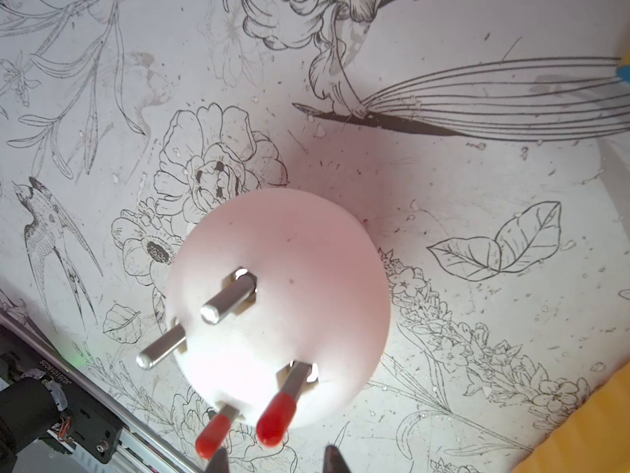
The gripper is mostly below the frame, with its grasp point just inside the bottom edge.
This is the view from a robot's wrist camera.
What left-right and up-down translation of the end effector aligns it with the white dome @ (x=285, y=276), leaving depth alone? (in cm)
Right by 0.3 cm, then up by 3.1 cm.
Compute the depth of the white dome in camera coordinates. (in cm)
~12.8 cm.
